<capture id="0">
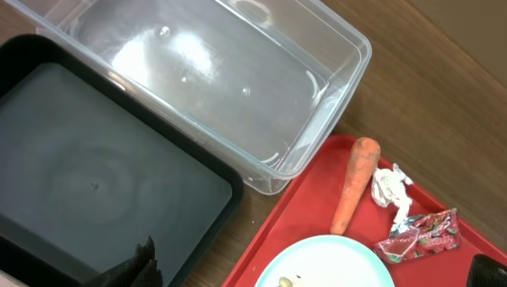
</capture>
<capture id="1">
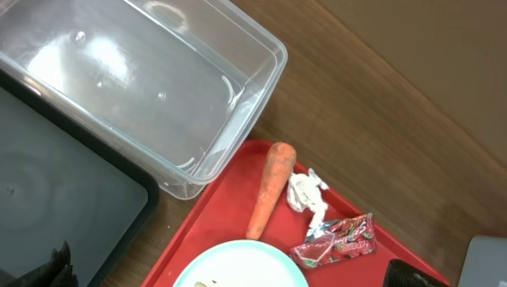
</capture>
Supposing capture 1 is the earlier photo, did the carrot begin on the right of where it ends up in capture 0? No.
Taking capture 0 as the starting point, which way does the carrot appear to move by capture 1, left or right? Left.
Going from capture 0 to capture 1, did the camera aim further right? Yes.
